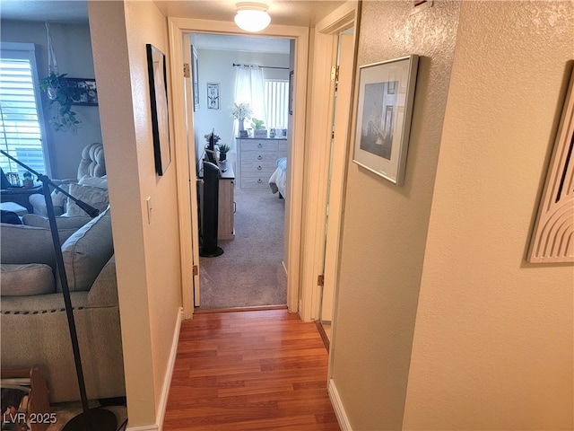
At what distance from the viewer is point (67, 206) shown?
3109 mm

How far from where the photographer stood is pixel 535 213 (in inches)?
44.1

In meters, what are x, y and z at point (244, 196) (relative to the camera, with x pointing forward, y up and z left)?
(6.09, 0.31, 0.69)

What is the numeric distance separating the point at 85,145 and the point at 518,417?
475 centimetres

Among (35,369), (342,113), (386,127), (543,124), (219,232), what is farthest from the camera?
(219,232)

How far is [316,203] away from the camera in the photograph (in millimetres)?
2523

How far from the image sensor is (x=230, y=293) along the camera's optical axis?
3.11 metres

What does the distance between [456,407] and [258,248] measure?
2874 millimetres

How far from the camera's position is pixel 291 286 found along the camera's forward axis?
2828 mm

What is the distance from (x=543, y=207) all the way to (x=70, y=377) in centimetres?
211

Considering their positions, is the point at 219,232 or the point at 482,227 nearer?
the point at 482,227

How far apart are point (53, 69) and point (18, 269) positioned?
11.3 feet

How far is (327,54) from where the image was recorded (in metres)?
2.26

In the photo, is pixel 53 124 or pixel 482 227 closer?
pixel 482 227

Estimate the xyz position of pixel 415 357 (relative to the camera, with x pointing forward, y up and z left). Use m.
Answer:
(1.20, -0.46, -0.41)

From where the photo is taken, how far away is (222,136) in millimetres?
6836

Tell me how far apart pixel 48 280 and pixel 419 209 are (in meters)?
1.70

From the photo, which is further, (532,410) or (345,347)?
(345,347)

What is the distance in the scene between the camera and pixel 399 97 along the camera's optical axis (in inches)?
46.7

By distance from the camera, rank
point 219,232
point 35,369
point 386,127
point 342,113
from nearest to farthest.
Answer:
point 386,127 < point 35,369 < point 342,113 < point 219,232

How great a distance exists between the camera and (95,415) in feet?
5.91

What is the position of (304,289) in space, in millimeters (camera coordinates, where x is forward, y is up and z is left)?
(2715, -538, -127)

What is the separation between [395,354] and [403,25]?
110 centimetres
